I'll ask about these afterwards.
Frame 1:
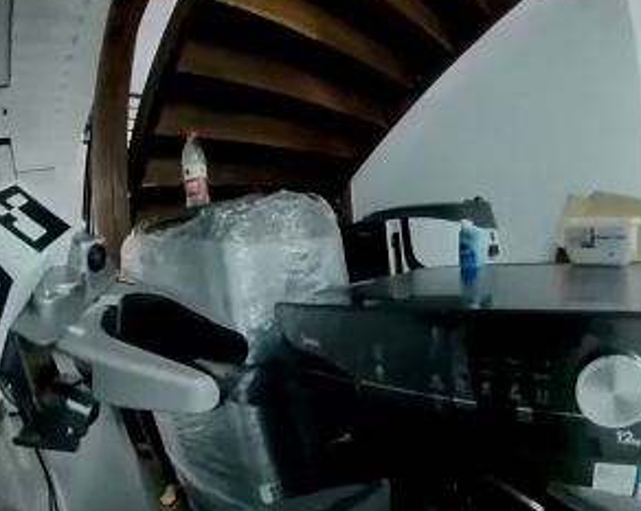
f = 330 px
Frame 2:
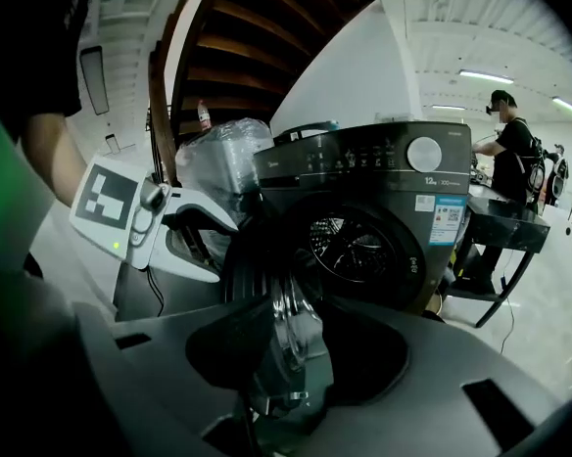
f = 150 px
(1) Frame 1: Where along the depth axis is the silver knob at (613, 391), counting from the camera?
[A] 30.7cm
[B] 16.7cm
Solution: B
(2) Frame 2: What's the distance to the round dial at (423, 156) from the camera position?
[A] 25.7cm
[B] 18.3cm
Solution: B
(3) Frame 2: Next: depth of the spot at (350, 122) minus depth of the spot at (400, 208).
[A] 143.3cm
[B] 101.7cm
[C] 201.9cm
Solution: B
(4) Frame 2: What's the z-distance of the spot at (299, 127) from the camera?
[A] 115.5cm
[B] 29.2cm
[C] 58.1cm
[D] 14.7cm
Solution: A
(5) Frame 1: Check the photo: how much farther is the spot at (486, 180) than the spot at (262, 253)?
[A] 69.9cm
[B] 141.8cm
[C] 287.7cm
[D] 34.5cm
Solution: A
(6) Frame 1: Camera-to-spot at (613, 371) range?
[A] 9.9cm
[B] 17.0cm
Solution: B
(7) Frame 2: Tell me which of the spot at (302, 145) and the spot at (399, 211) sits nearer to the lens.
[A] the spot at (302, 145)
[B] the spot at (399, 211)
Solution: B
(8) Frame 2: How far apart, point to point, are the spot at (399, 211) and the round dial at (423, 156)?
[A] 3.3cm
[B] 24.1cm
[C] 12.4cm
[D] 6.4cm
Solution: C
